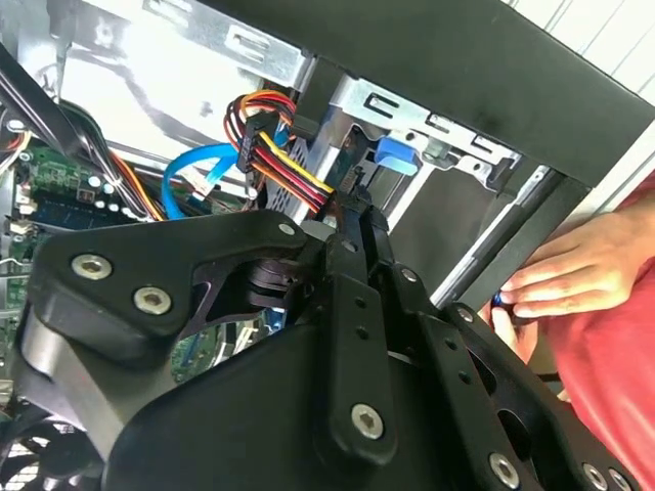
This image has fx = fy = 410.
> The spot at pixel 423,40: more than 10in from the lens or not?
no
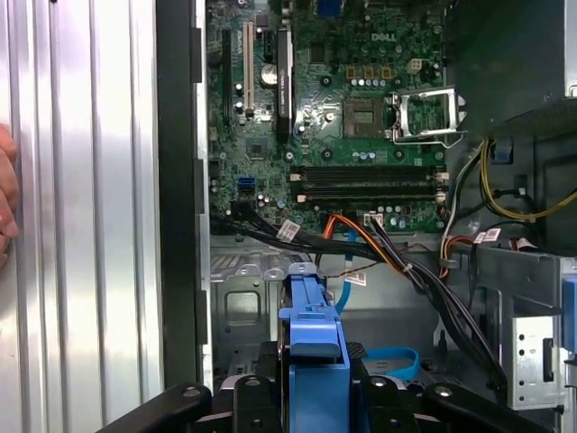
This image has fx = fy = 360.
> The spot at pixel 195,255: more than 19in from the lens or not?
no
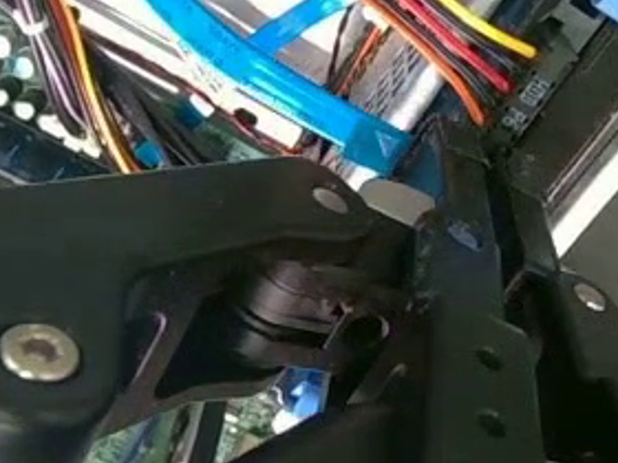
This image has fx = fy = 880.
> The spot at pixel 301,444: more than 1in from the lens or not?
yes
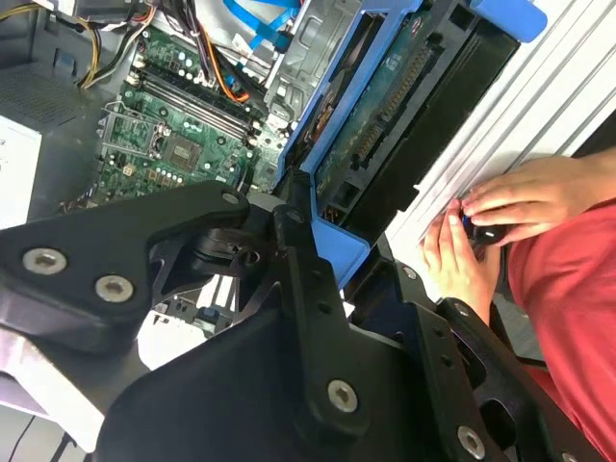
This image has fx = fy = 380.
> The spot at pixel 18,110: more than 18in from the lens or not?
no
